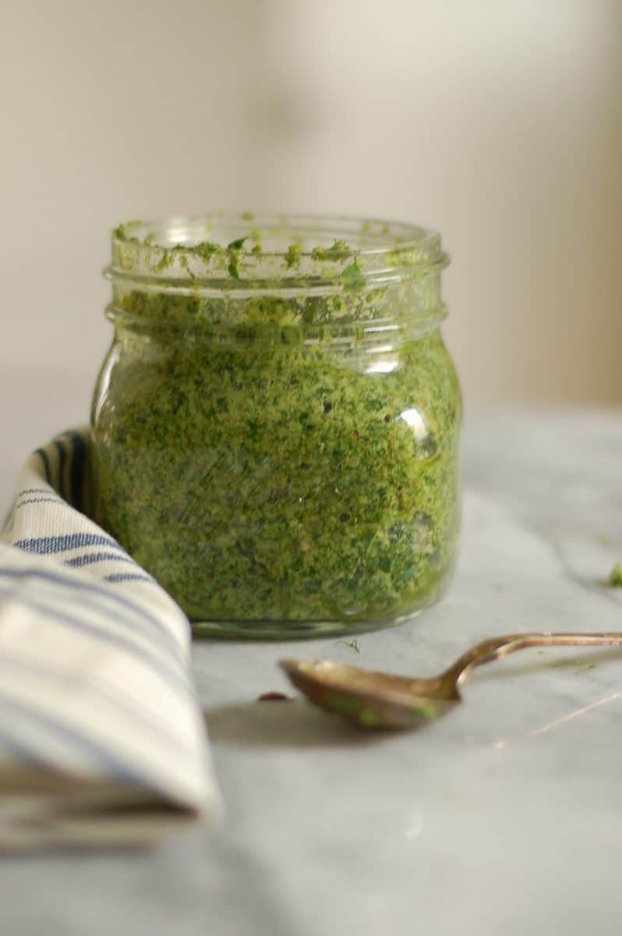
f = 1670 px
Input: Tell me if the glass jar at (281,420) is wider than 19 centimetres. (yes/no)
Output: no
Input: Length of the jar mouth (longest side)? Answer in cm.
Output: 8.5 centimetres
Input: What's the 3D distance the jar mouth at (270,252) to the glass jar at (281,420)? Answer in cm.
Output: 5.4 centimetres
